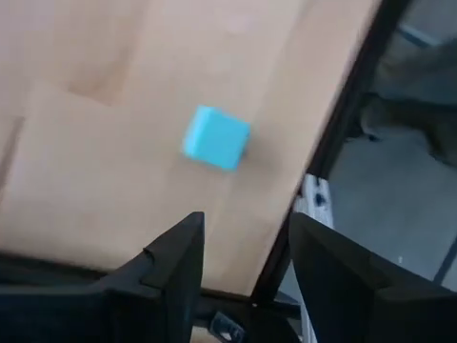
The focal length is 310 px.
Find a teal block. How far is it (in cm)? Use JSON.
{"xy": [216, 137], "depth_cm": 19.6}
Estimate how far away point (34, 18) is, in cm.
16.7
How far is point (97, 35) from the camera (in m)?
0.18
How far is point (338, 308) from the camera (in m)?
0.07
